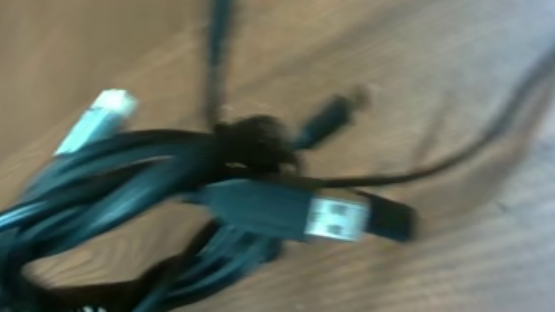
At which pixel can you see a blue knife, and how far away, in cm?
not in this picture

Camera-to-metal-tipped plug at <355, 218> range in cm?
13.4

